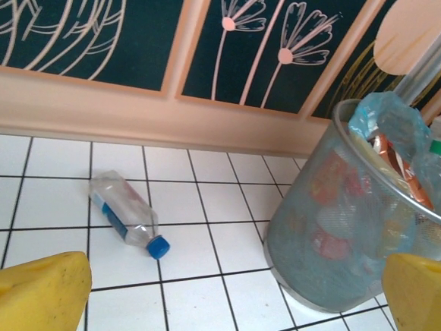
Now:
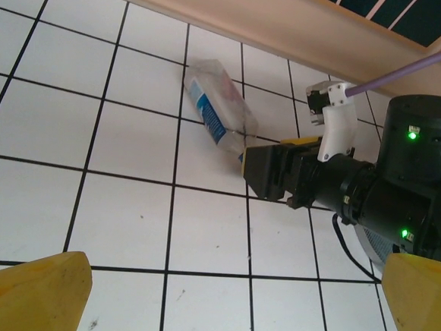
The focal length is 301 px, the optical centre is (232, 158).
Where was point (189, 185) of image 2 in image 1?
[101, 287]
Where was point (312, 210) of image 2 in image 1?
[225, 277]
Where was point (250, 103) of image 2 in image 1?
[155, 196]
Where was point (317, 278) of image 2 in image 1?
out of view
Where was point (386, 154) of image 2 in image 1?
moved
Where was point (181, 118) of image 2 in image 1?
[90, 227]
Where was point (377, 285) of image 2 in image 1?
[298, 330]
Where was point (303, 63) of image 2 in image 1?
[201, 148]
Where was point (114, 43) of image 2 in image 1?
[20, 176]
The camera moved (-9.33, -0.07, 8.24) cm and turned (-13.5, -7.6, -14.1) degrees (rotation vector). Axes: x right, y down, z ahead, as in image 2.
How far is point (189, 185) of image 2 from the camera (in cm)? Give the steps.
Match in image 1: (101, 287)
Lens distortion: small
Corrected for the turn = (101, 287) rotated by (13.5, 7.6, 14.1) degrees = (136, 179)
Parallax in x = 136 − 189 = -53 px
Pixels from centre = 136 − 232 = -96 px
Depth = (focal length × move right − pixels from centre × move ahead) / parallax = (301 × (-9.33) − (-96) × 8.24) / (-53) = (-2808.33 − (-791.04)) / (-53) = -2017.29 / (-53) = 38.1 cm
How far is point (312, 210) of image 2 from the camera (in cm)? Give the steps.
Match in image 1: (225, 277)
Lens distortion: small
Corrected for the turn = (225, 277) rotated by (13.5, 7.6, 14.1) degrees = (245, 201)
Parallax in x = 245 − 312 = -67 px
Pixels from centre = 245 − 232 = 13 px
Depth = (focal length × move right − pixels from centre × move ahead) / parallax = (301 × (-9.33) − 13 × 8.24) / (-67) = (-2808.33 − 107.12) / (-67) = -2915.45 / (-67) = 43.5 cm
